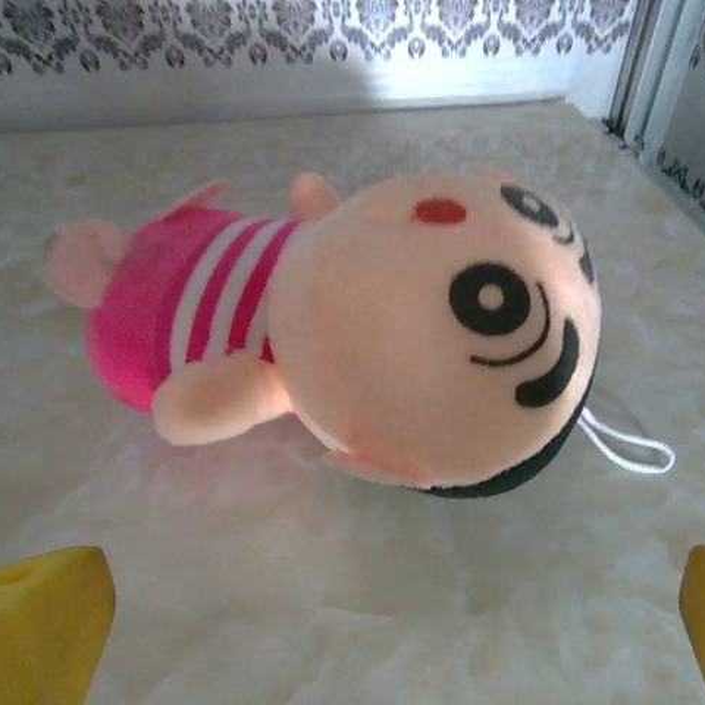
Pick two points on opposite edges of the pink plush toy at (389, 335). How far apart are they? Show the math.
Physical size ≈ 16.2 cm
Opposite edges: (87, 340), (598, 332)
Apparent size = sqrt((598 - 87)^2 + (340 - 332)^2) = 511 px
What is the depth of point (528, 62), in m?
0.461
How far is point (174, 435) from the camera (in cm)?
16.4
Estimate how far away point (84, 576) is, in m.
0.086
